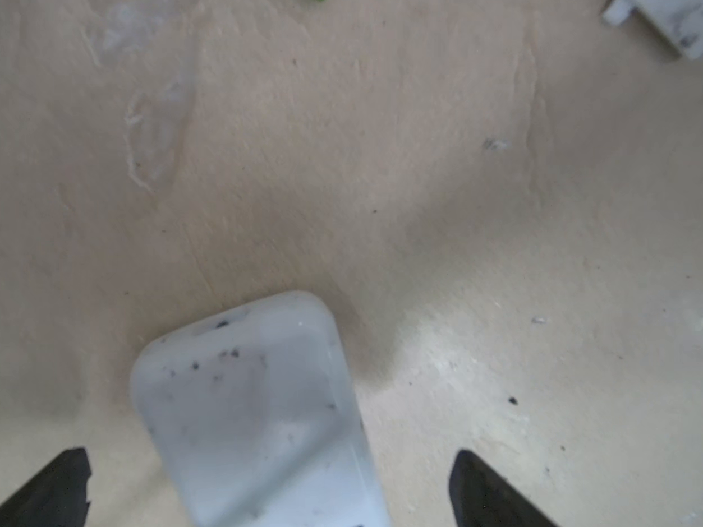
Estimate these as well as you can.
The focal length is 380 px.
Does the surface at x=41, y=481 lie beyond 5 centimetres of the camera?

Yes.

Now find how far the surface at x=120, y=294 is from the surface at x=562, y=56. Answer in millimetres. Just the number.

125

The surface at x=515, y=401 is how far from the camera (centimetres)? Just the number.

13.8

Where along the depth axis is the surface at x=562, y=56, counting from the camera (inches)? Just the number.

4.2

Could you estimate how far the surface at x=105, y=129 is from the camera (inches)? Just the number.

3.1

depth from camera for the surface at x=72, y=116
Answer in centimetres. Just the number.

7.5

